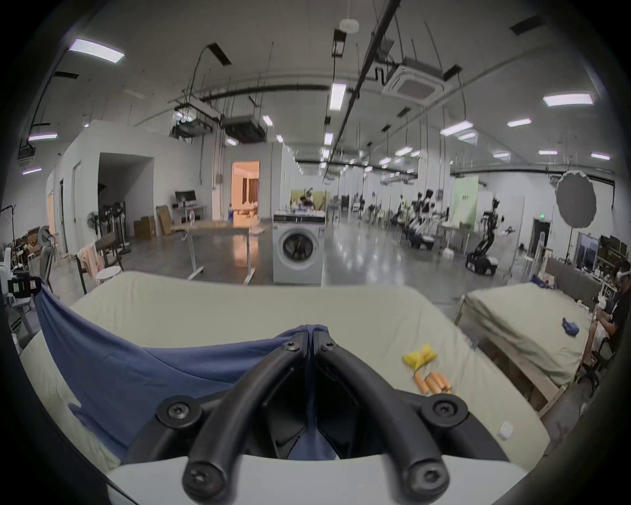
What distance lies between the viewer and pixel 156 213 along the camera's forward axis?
4085 mm

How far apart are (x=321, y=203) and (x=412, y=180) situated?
435.6cm

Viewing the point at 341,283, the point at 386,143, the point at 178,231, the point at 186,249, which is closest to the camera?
the point at 341,283

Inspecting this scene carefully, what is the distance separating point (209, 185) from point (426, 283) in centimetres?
700.1

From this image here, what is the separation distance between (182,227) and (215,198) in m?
5.151

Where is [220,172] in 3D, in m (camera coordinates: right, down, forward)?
(-3.627, -3.061, 6.063)

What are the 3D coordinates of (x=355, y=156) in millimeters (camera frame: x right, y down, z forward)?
(1824, -4375, 7687)

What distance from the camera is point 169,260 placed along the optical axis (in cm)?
265.4

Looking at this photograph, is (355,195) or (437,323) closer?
(437,323)

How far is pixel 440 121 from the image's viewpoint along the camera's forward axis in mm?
4893

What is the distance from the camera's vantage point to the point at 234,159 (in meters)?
6.140

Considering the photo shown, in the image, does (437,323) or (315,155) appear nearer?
(437,323)

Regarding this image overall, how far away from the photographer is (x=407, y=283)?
8.040 feet

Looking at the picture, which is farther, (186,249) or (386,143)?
(386,143)

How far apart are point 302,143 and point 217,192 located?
14.077 ft

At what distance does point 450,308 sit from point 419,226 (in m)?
3.201

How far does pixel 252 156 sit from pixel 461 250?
773.5 cm

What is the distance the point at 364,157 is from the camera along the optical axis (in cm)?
776.0

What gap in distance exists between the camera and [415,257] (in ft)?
12.158

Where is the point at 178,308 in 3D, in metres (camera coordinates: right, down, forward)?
(-0.613, 0.248, 0.668)

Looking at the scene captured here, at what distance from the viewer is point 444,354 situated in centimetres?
50.5

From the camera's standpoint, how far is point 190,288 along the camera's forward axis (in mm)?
854

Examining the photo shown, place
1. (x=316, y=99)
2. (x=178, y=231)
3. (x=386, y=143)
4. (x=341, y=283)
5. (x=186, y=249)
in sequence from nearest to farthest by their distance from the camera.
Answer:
(x=341, y=283), (x=186, y=249), (x=178, y=231), (x=316, y=99), (x=386, y=143)
